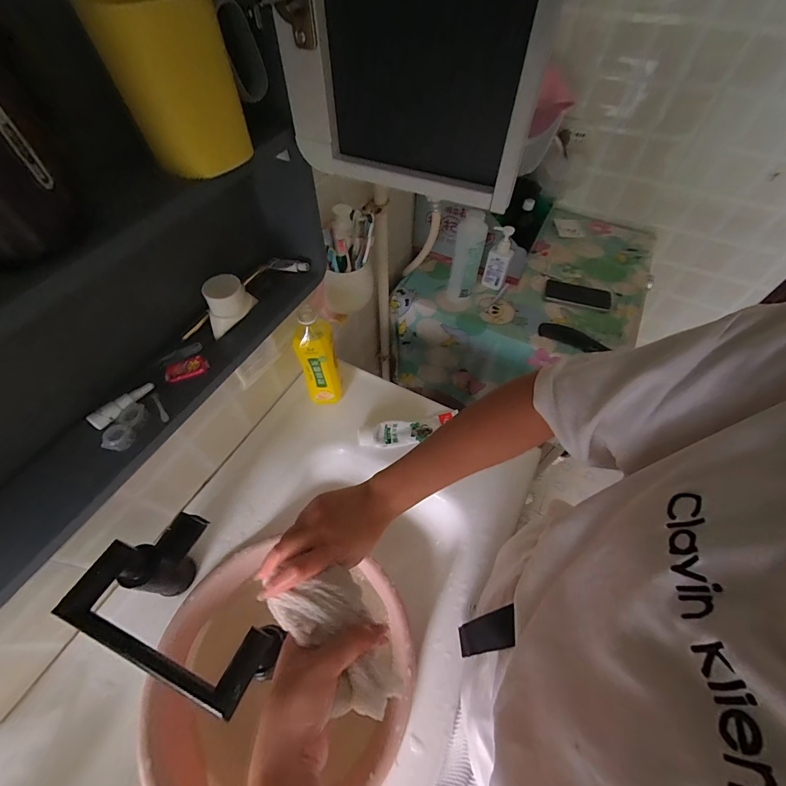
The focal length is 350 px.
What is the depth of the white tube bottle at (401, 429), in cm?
63.6
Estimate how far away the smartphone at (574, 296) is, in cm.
88.7
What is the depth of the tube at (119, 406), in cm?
35.1
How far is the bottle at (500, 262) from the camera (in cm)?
85.1
